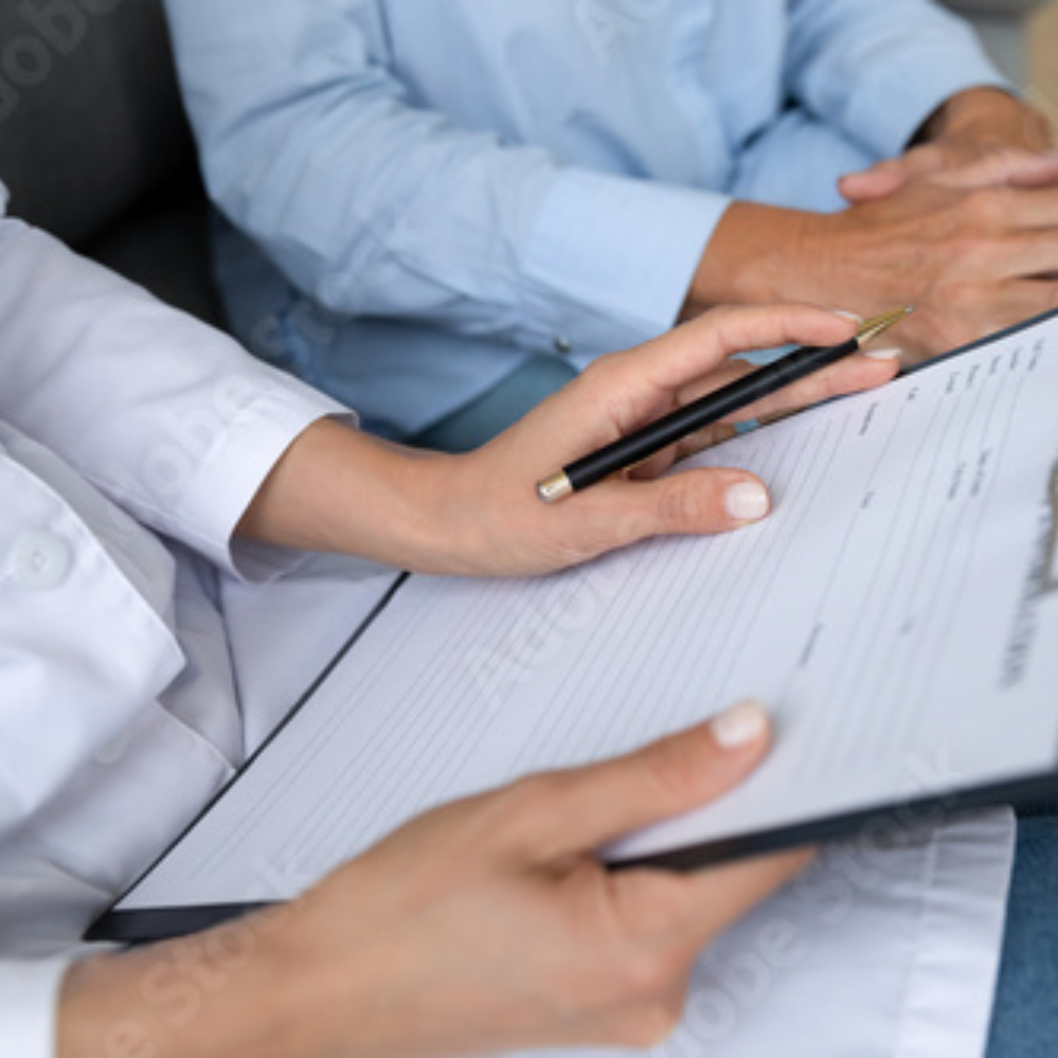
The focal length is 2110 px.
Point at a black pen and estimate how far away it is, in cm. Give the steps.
Pixel: (706, 411)
Edge pixels: (538, 497), (910, 309)
Size in the image = sqrt((910 - 538)^2 + (497 - 309)^2) = 417 px
True size: about 11.4 cm
Depth = focal length * true size / size in the image = 2110 * 11.4 / 417 = 57.7 cm
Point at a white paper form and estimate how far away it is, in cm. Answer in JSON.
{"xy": [729, 624], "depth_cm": 51.4}
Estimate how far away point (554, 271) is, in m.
0.733
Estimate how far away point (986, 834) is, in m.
0.513
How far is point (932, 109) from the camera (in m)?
0.852
